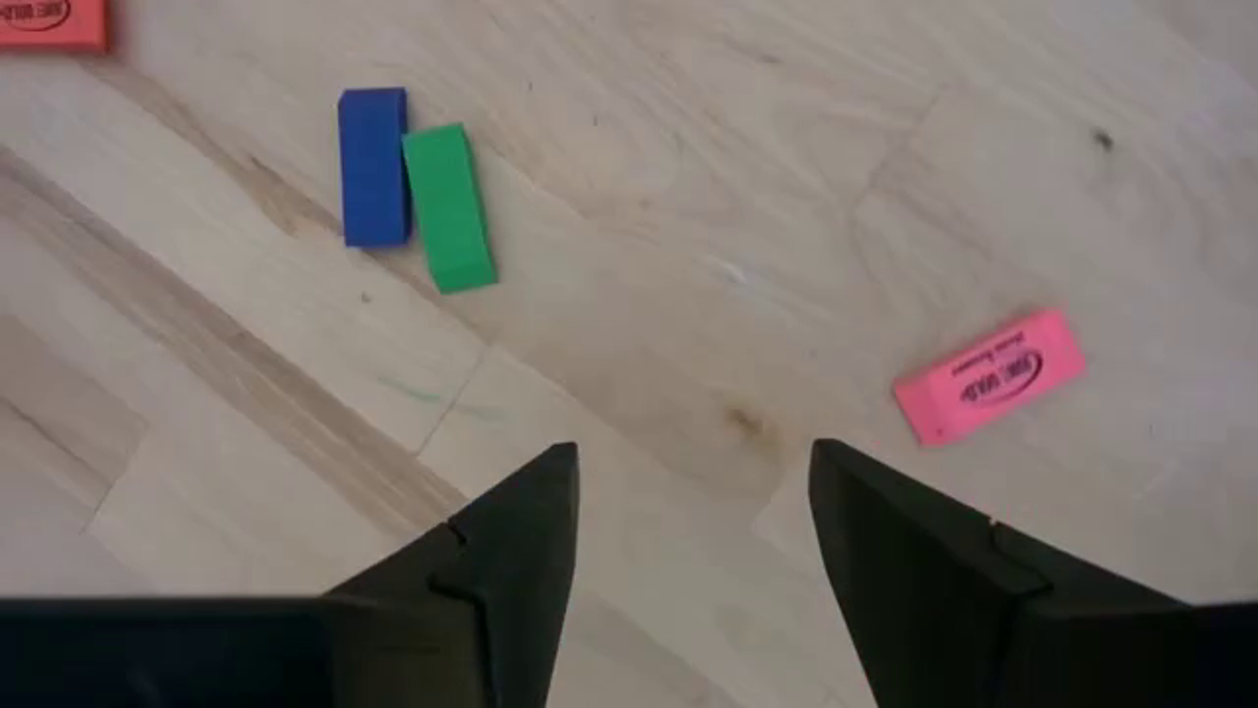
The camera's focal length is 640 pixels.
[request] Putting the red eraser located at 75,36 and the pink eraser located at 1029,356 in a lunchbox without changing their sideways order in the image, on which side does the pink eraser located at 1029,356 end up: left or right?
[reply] right
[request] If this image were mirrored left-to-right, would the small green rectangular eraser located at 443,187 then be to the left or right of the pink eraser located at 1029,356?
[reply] right
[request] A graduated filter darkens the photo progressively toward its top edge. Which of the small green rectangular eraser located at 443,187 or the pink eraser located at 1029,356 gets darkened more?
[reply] the small green rectangular eraser
